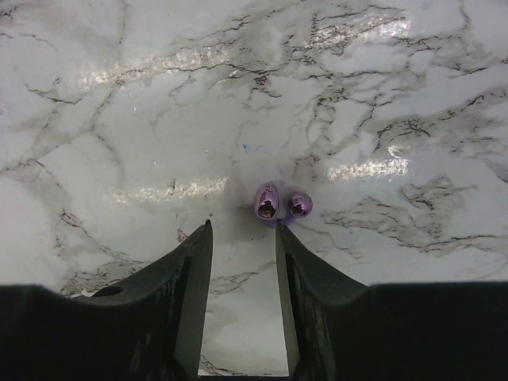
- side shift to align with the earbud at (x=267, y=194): right: 0.012 m
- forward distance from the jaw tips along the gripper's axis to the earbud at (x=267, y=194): 0.016 m
